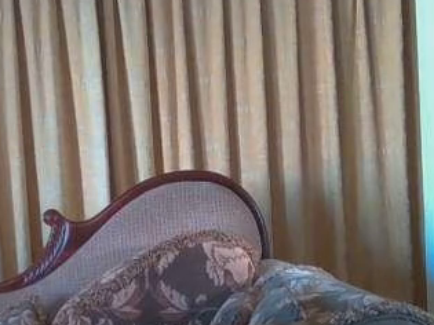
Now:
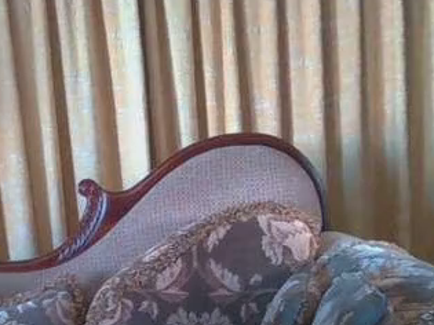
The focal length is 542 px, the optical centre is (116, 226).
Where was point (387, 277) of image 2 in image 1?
[309, 293]
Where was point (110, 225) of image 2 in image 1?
[72, 251]
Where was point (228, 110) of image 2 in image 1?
[181, 150]
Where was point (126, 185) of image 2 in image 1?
[87, 215]
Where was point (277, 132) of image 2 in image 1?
[226, 171]
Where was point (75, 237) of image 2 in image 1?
[39, 262]
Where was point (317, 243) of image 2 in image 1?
[255, 267]
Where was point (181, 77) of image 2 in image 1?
[139, 120]
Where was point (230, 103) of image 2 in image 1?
[184, 144]
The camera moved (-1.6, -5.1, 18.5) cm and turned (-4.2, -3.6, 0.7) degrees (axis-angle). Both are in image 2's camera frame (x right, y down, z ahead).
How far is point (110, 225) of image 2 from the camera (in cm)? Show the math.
In image 1: (72, 251)
Lens distortion: small
With the camera's turn undone = (72, 251) rotated by (4.2, 3.6, -0.7) degrees = (106, 212)
Shift in y = 212 - 225 = -13 px
Pixels from centre = 212 - 226 = -14 px
Depth = (focal length * move down - pixels from centre * move ahead) / shift = (542 * (-5.1) - (-14) * 18.5) / (-13) = (-2764.2 - (-259)) / (-13) = -2505.2 / (-13) = 192.7 cm
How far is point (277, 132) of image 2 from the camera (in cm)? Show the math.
In image 1: (226, 171)
Lens distortion: small
With the camera's turn undone = (226, 171) rotated by (4.2, 3.6, -0.7) degrees = (262, 128)
Shift in x = 262 - 277 = -15 px
Pixels from centre = 262 - 116 = 146 px
Depth = (focal length * move right - pixels from centre * move ahead) / shift = (542 * (-1.6) - 146 * 18.5) / (-15) = (-867.2 - 2701) / (-15) = -3568.2 / (-15) = 237.9 cm
